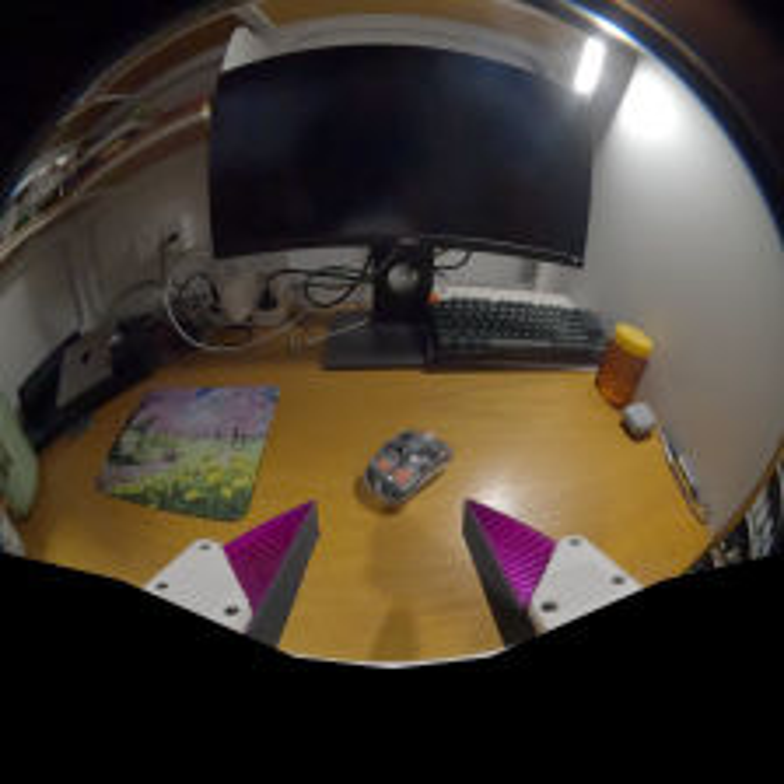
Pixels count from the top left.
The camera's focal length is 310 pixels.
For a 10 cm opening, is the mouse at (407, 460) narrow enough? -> Yes.
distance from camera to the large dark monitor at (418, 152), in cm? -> 29.4 cm.
